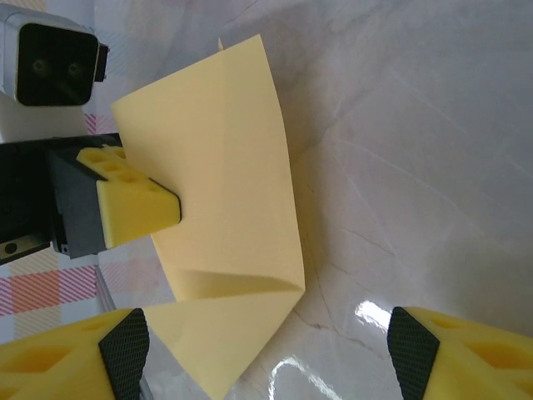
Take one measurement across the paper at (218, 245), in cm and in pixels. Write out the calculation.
Actual size ≈ 15.3 cm
Opposite edges: (190, 67), (239, 374)
Size in the image = √((239 − 190)² + (374 − 67)²) = 311 px
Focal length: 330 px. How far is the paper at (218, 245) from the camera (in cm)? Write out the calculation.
Depth = focal length × actual size / size in the image = 330 × 15.3 / 311 = 16.2 cm
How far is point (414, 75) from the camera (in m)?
0.10
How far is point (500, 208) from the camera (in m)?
0.09
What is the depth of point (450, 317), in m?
0.08
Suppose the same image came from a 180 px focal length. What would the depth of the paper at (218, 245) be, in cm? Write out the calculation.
Depth = focal length × actual size / size in the image = 180 × 15.3 / 311 = 8.9 cm
